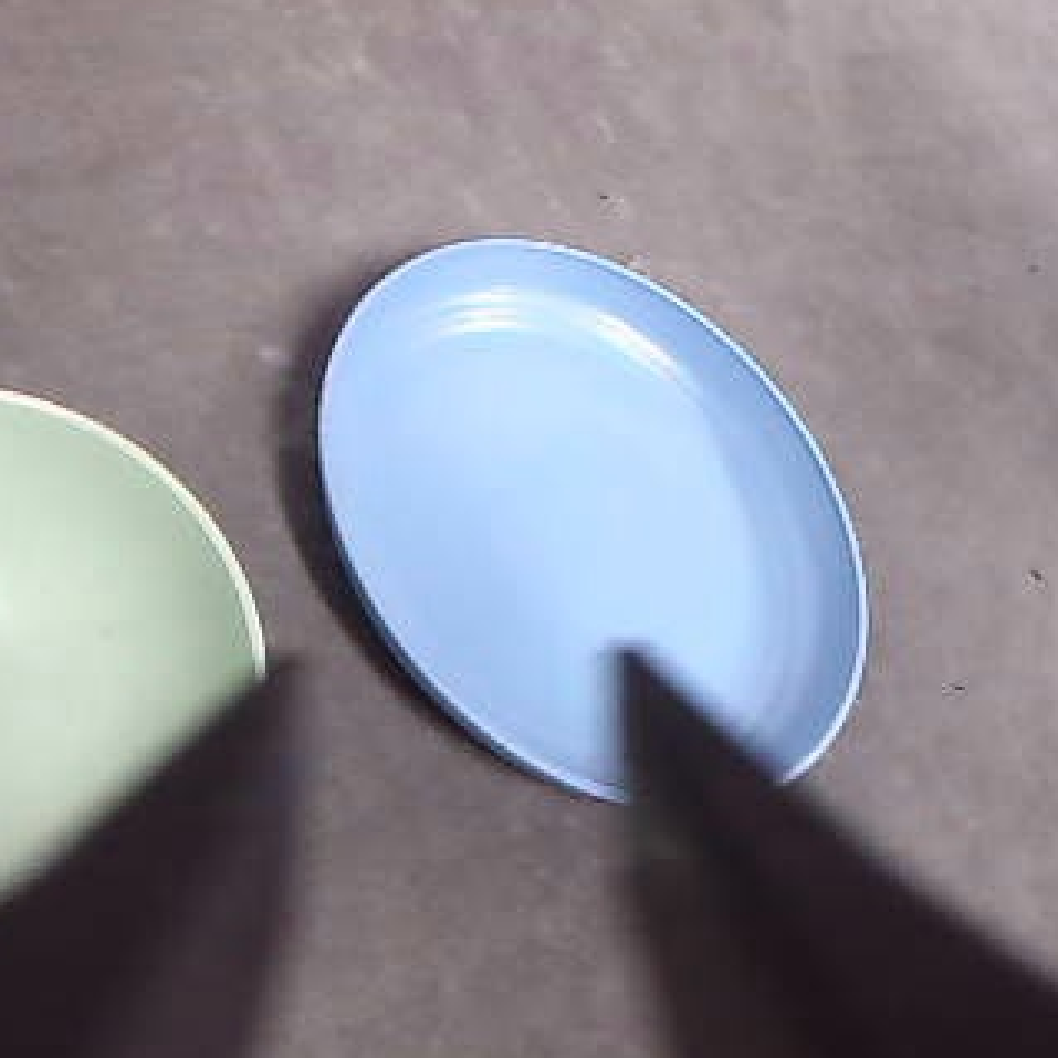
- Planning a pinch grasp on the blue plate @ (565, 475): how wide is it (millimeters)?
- Something like 198 millimeters.
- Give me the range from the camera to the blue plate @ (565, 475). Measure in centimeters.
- Somewhere near 49.8 centimeters.
